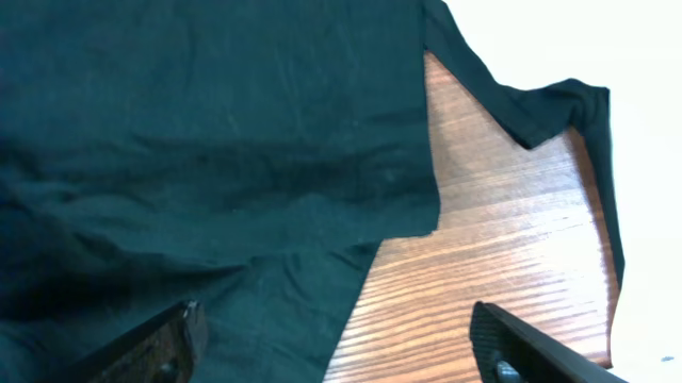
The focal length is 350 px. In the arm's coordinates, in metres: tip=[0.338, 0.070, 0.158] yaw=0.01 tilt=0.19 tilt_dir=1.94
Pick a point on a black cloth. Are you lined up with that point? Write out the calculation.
Black cloth: at (216, 166)
Going straight down, the gripper lands at: (354, 181)
Error right in the picture ≈ -0.104 m
Error up in the picture ≈ 0.010 m
Picture right, in the arm's axes = (cos(yaw), sin(yaw)) = (cos(0.01), sin(0.01)) = (1.000, 0.010)
Picture up, in the arm's axes = (-sin(yaw), cos(yaw)) = (-0.010, 1.000)
Move = error right × picture right + error up × picture up = -0.104 × (1.000, 0.010) + 0.010 × (-0.010, 1.000) = (-0.104, 0.009) m
Goal = tip + move = (0.338, 0.070) + (-0.104, 0.009) = (0.234, 0.079) m
Distance to move = √((-0.104)² + 0.009²) = 0.104 m
Lined up (within 0.02 m)? 0.104 ≥ 0.02, so no
